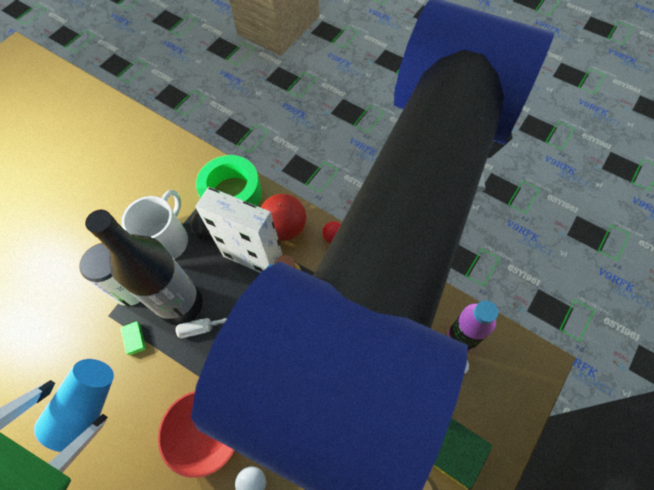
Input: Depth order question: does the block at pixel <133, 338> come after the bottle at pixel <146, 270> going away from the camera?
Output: yes
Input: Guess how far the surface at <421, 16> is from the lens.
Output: 43.0 cm
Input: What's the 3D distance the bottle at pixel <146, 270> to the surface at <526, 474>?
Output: 89.0 cm
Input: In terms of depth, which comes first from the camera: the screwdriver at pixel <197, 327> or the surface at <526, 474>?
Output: the screwdriver at pixel <197, 327>
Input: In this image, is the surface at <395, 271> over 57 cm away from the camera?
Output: no
